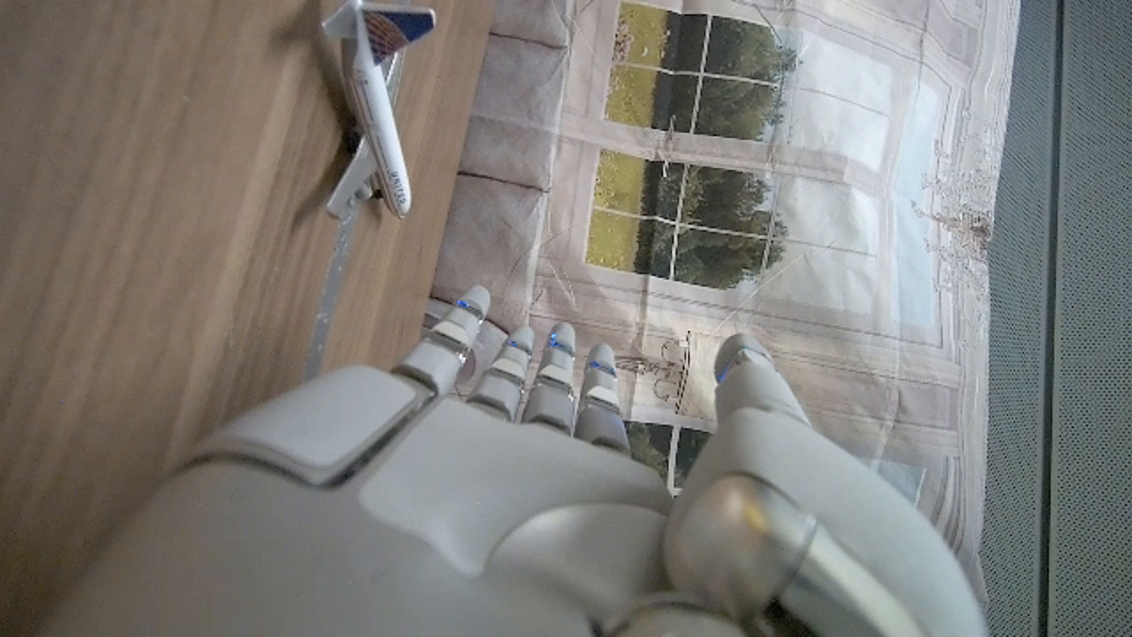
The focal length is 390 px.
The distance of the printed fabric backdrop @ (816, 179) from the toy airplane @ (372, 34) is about 579 millimetres.
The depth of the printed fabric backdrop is 550 millimetres.
